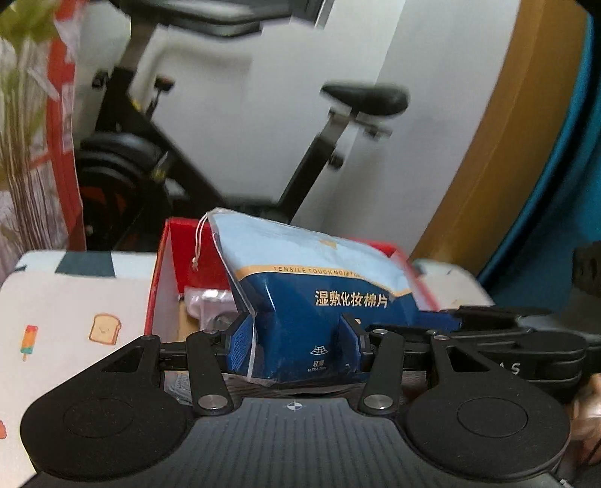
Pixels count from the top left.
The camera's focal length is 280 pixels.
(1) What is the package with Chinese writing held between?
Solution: The gripper's two fingers
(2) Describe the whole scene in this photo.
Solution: A black gripper holds a blue plastic package with Chinese writing above or at a red box on a table. The table has a light covering printed with small pictures of food. Behind it are an exercise bike, a pale wall and a blue curtain.
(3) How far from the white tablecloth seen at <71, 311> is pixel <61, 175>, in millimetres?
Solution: 325
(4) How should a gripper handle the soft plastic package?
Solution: Grip it gently but firmly from both sides so that it doesn't slip or get crushed.
